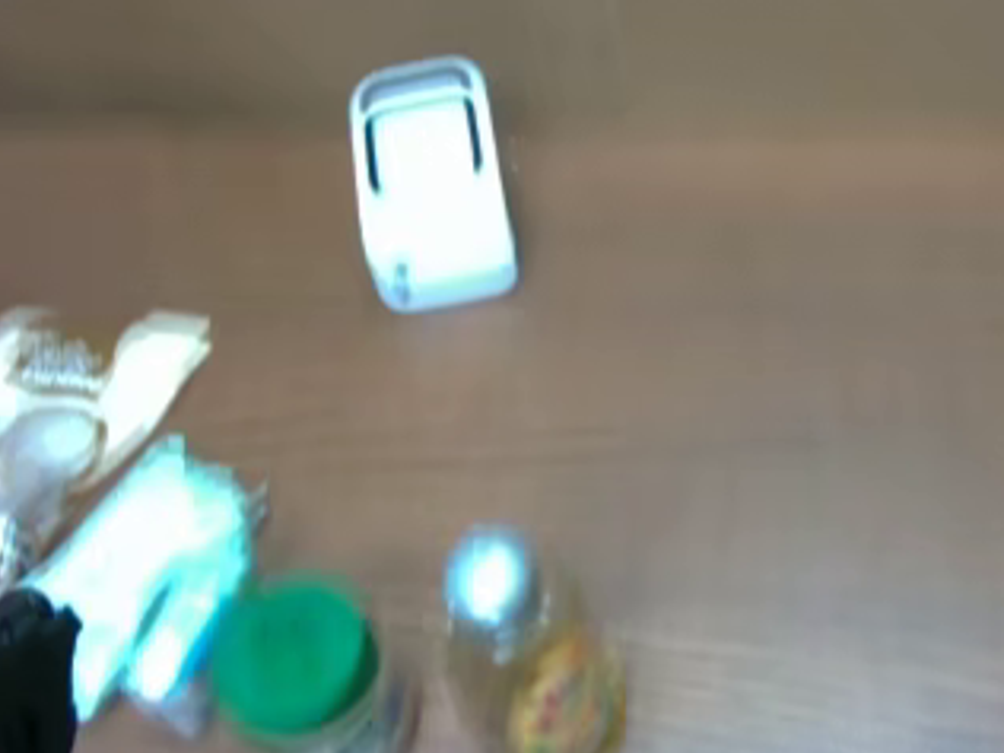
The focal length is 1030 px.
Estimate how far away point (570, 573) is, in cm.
52.1
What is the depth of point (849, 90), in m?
0.706
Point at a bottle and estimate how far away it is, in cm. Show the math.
Pixel: (538, 675)
Edge pixels: (459, 704), (593, 625)
Size in pixels = √((593 − 459)² + (704 − 625)²) = 156 px
Physical size ≈ 5.8 cm
Depth = focal length × physical size / size in pixels = 1030 × 5.8 / 156 = 38.3 cm
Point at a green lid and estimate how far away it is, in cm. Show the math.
Pixel: (297, 656)
Edge pixels: (212, 683), (366, 631)
Size in pixels = √((366 − 212)² + (683 − 631)²) = 163 px
Physical size ≈ 6.5 cm
Depth = focal length × physical size / size in pixels = 1030 × 6.5 / 163 = 41.1 cm
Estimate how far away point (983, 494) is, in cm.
51.9
